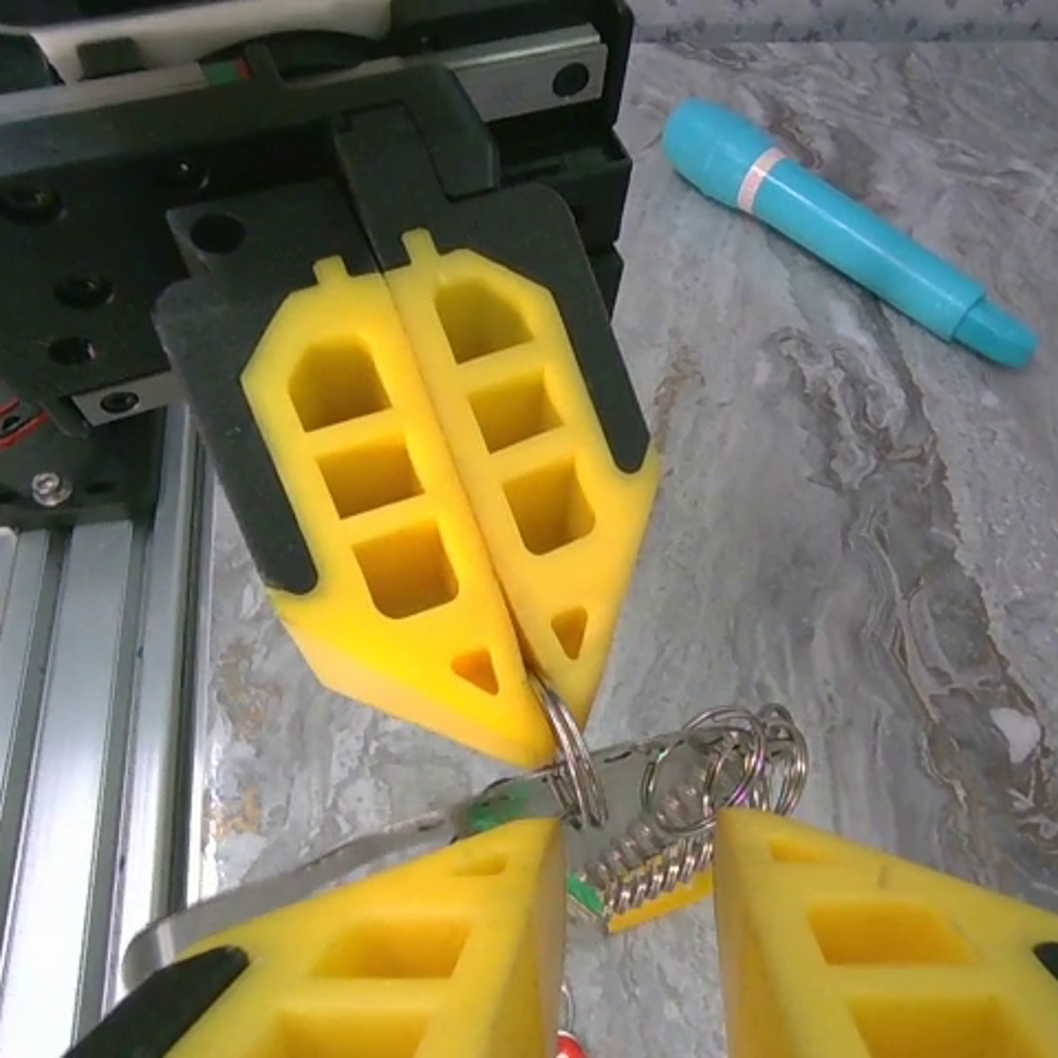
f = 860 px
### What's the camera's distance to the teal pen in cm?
47.0

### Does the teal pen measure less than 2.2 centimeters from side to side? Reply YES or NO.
NO

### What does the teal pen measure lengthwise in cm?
23.4

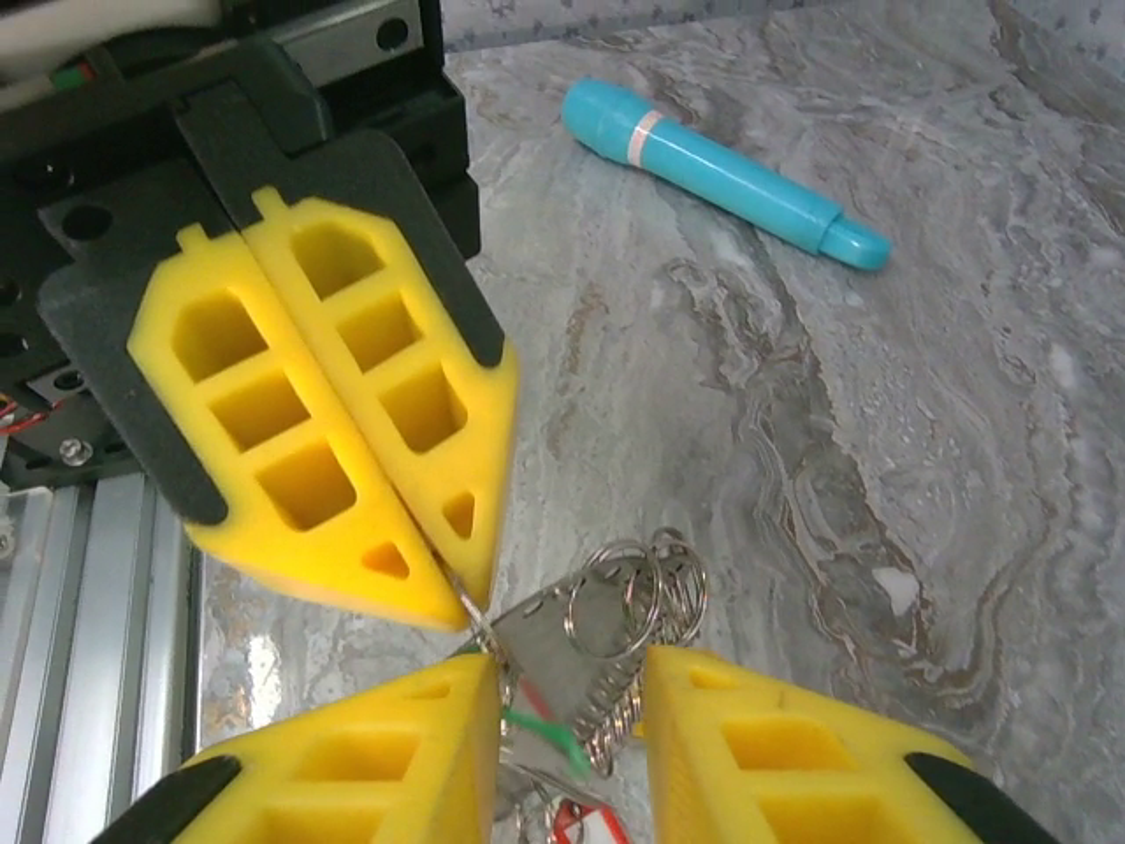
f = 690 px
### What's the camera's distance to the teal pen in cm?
44.9

